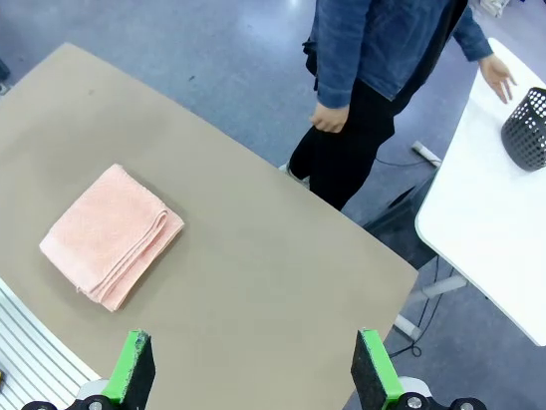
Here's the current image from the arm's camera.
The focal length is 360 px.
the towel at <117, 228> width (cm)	23.7
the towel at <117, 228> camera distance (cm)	69.2
